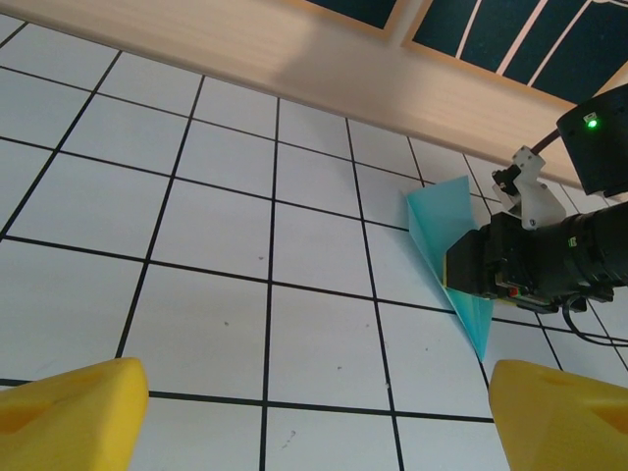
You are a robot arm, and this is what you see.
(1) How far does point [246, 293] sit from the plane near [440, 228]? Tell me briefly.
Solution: Around 23.3cm, point to point.
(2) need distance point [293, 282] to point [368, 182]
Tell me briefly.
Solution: approx 18.9cm
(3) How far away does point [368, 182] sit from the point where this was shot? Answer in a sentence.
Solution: Its depth is about 47.0cm.
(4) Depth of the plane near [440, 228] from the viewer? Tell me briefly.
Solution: Somewhere near 42.9cm.
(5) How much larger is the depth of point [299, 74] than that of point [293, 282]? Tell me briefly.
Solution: Roughly 19.6cm.
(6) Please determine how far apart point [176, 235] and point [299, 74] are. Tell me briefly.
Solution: Around 32.1cm, point to point.
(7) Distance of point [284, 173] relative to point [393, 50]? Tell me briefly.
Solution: Close to 24.8cm.
